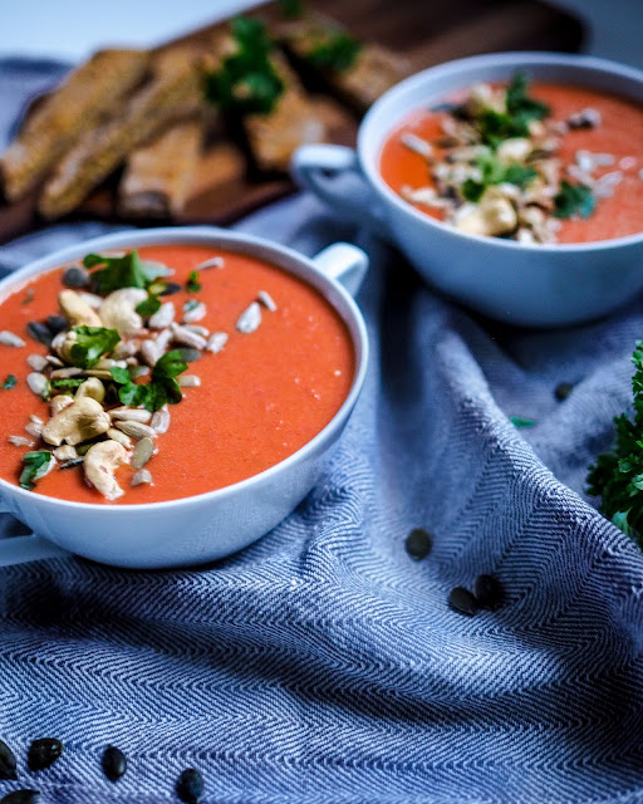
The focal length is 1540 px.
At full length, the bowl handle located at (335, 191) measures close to 0.051 m.
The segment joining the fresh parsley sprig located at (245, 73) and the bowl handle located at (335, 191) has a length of 0.091 m.
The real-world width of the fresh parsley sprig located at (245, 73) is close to 0.045 m.
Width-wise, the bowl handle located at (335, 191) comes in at 0.023 m.
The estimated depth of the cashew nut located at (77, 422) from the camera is 0.513 m.
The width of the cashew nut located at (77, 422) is 0.013 m.
